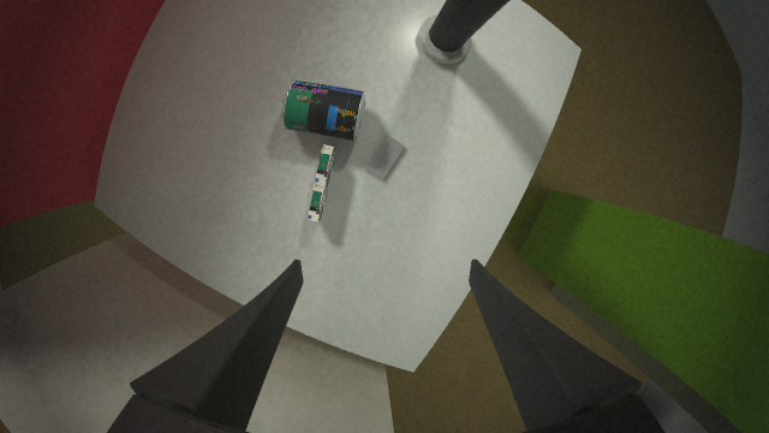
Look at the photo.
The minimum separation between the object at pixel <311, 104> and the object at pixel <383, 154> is 0.04 meters.
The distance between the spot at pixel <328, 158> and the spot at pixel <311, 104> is 0.08 meters.
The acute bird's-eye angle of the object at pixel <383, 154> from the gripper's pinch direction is 56°.
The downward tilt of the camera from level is 77°.
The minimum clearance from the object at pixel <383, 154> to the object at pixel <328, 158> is 0.05 meters.
